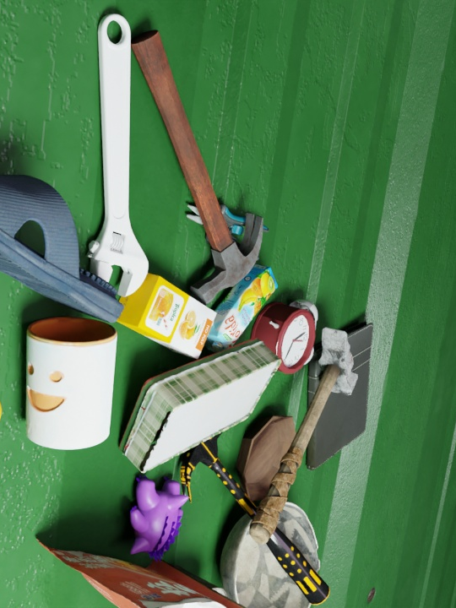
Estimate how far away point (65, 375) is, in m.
0.694
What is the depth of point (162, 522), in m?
0.886
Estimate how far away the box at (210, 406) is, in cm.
91.0
